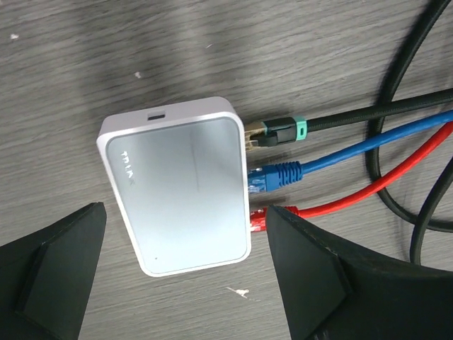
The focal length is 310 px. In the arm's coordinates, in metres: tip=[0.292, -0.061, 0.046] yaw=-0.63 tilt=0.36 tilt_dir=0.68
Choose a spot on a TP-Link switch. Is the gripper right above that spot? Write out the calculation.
TP-Link switch: at (173, 156)
Going straight down, the gripper lands at: (181, 192)
Gap right in the image: about -0.004 m
Gap up in the image: about 0.022 m
Image right, in the arm's axes = (cos(yaw), sin(yaw)) = (cos(-0.63), sin(-0.63)) = (0.808, -0.589)
Image up, in the arm's axes = (-sin(yaw), cos(yaw)) = (0.589, 0.808)
Move = gap right * image right + gap up * image up = -0.004 * (0.808, -0.589) + 0.022 * (0.589, 0.808) = (0.010, 0.020) m
New position = tip + move = (0.292, -0.061) + (0.010, 0.020) = (0.302, -0.041) m
Distance to move = sqrt(0.010^2 + 0.020^2) = 0.022 m
Lined up (within 0.02 m)? 0.022 >= 0.02, so no
